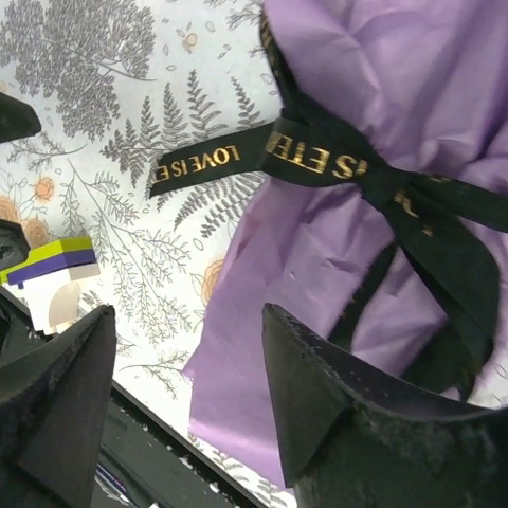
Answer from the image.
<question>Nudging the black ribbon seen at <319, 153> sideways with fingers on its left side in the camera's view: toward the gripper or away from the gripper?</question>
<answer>away from the gripper</answer>
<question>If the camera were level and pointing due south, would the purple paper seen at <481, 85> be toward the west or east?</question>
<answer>west</answer>
